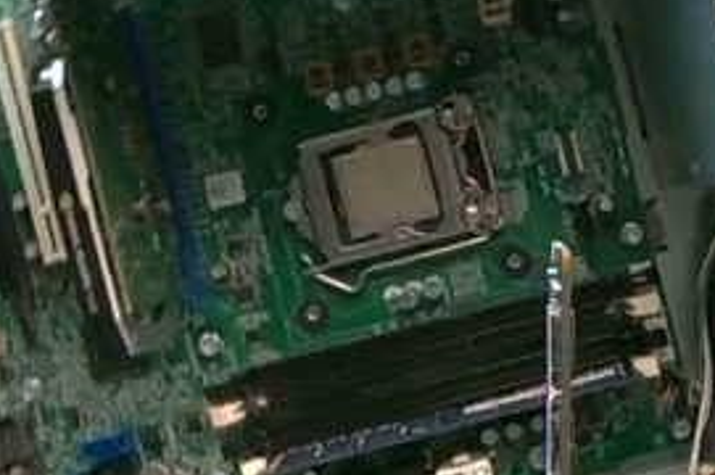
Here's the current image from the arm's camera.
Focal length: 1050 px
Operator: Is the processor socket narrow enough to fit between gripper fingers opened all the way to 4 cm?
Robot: No.
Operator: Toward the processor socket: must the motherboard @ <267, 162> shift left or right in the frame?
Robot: Right.
